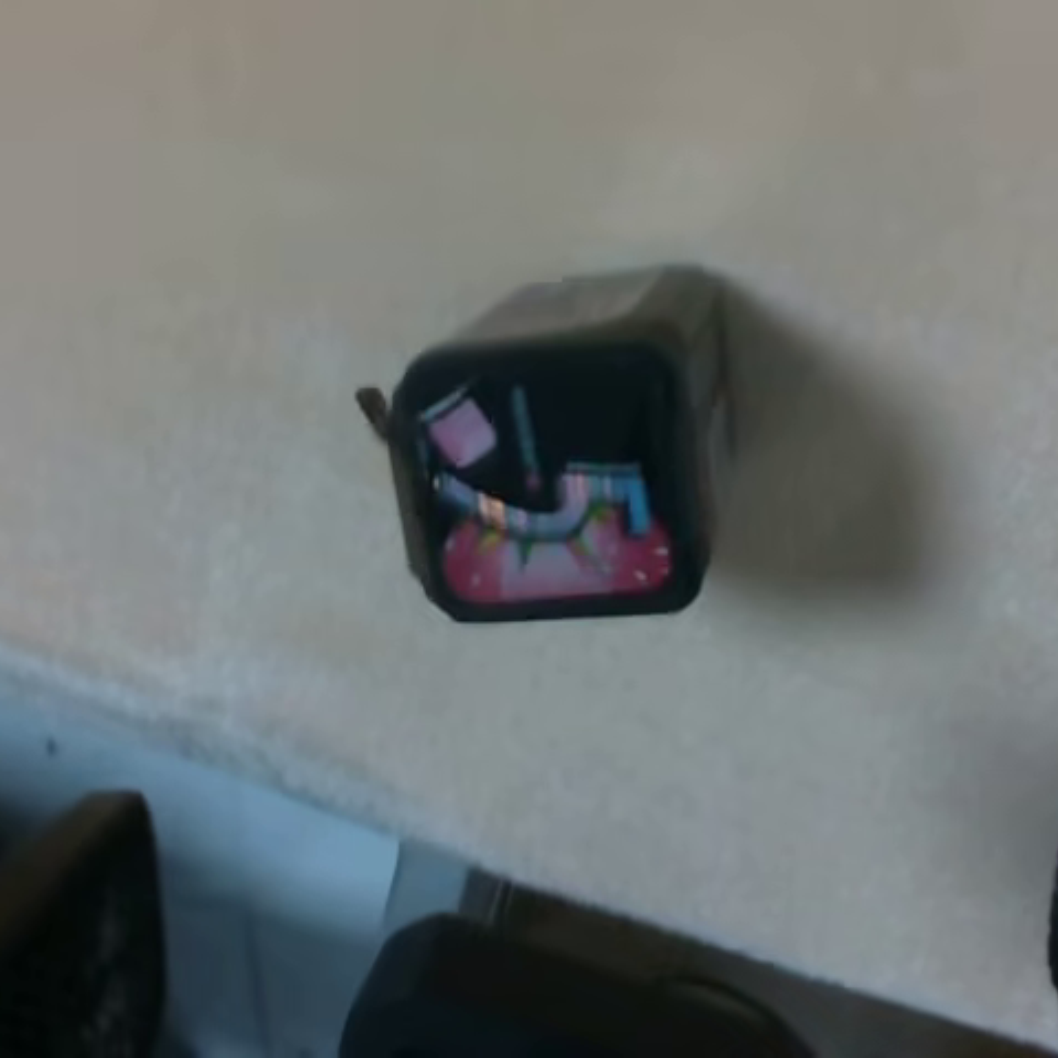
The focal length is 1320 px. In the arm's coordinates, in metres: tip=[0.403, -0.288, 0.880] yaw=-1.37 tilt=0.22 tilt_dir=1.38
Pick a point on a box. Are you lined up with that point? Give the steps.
Box: at (558, 472)
Where the gripper would land: (692, 593)
Error right in the picture: about -0.019 m
Error up in the picture: about 0.017 m
Picture right, in the arm's axes = (cos(yaw), sin(yaw)) = (cos(-1.37), sin(-1.37)) = (0.199, -0.980)
Picture up, in the arm's axes = (-sin(yaw), cos(yaw)) = (0.980, 0.199)
Move = error right * picture right + error up * picture up = -0.019 * (0.199, -0.980) + 0.017 * (0.980, 0.199) = (0.013, 0.022) m
New position = tip + move = (0.403, -0.288) + (0.013, 0.022) = (0.416, -0.266) m
Length of the move = sqrt(0.013^2 + 0.022^2) = 0.026 m
Lined up (within 0.02 m)? 0.026 >= 0.02, so no
